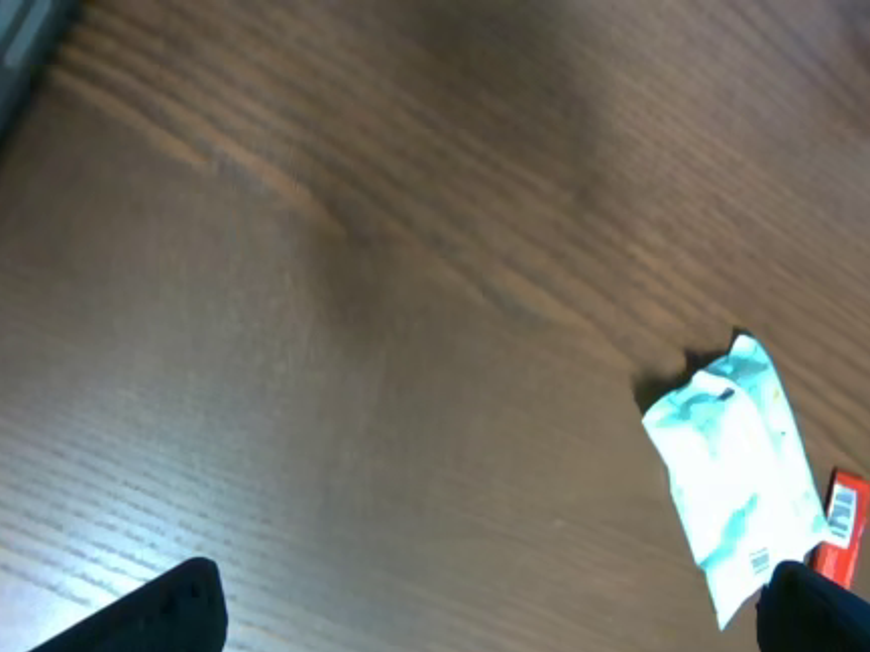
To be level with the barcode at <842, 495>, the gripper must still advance 24 centimeters.
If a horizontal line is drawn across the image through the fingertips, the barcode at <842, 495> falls above it.
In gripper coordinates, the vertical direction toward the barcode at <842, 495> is down.
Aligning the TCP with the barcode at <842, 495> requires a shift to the right.
